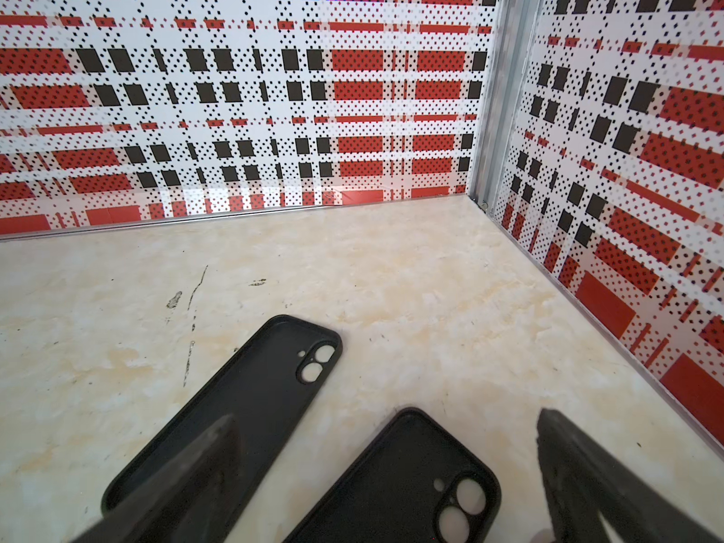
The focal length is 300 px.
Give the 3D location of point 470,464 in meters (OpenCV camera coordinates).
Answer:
(0.067, 0.110, 0.182)

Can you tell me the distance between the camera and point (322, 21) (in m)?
0.366

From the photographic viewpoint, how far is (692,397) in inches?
9.45

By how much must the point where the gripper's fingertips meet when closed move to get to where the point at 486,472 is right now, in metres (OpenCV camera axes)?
(0.067, 0.064, 0.082)

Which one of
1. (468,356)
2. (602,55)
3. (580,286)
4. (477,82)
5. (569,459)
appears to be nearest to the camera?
(569,459)

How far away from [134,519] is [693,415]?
38.5 cm

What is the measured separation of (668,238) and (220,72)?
0.511 metres

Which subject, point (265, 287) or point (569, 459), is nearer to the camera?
point (569, 459)

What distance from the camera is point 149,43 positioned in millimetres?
366

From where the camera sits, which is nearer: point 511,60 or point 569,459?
point 569,459

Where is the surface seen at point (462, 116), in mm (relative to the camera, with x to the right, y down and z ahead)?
(153, -220, 443)

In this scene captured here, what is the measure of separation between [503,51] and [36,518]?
584mm

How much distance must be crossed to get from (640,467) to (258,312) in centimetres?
30.3

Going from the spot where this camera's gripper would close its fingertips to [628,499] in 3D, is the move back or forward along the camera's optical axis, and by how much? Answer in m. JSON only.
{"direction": "back", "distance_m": 0.037}

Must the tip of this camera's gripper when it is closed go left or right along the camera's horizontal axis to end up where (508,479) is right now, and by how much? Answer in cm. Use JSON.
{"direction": "right", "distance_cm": 8.1}

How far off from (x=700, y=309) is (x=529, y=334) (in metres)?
0.136

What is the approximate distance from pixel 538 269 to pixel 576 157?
0.429 ft

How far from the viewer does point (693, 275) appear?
0.226 meters

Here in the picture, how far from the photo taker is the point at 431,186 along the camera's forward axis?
49.8cm

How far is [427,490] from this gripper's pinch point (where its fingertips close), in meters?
0.110

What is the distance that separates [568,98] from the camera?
323 mm

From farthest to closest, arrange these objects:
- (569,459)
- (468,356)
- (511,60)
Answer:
(511,60)
(468,356)
(569,459)

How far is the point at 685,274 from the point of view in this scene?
0.760 feet

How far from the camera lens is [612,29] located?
263 millimetres

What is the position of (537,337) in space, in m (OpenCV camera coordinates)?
(0.154, 0.054, 0.254)

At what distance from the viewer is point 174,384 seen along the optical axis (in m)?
0.240
